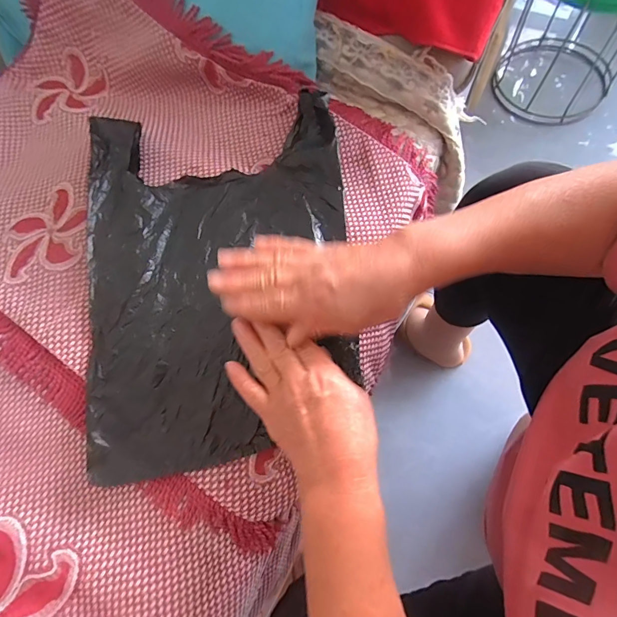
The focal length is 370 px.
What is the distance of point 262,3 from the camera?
451 mm

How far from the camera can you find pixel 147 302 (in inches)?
14.59

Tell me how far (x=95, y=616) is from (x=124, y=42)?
0.621 meters

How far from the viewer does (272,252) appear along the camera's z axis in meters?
0.329

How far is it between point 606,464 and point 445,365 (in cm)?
51.3

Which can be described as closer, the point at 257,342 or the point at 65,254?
the point at 257,342

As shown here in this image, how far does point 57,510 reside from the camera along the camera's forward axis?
0.334m

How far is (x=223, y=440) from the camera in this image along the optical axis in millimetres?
342

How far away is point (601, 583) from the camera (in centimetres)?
20.9

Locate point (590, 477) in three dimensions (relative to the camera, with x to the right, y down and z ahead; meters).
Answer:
(0.180, 0.108, 0.240)

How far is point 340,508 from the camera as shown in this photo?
0.254m

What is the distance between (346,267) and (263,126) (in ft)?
0.896

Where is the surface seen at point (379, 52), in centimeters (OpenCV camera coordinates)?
(8.4, -30.2, 44.2)

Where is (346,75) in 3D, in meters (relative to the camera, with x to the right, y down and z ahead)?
(0.049, -0.296, 0.476)

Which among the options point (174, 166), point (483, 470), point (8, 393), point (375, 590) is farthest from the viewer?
point (483, 470)

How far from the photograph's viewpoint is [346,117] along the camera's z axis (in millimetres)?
453

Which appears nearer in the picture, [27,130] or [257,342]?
[257,342]

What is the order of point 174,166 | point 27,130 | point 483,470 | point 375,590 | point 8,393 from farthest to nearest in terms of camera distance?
point 483,470, point 27,130, point 174,166, point 8,393, point 375,590

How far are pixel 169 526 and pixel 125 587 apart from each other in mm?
56

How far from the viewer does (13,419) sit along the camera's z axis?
35.2cm

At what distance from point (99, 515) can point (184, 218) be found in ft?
0.961

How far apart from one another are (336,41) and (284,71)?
0.083 metres

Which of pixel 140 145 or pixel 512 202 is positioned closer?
pixel 512 202
